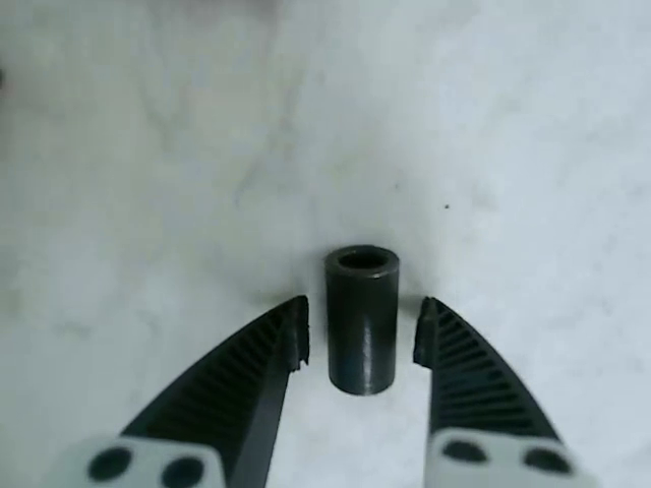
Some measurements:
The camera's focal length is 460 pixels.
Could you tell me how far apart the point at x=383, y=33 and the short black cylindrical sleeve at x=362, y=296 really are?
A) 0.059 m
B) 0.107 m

A) 0.059 m

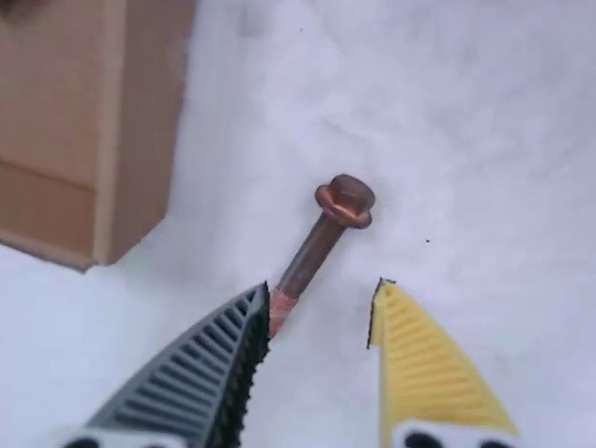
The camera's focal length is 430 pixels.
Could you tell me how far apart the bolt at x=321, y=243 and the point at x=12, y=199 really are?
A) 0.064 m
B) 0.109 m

B) 0.109 m

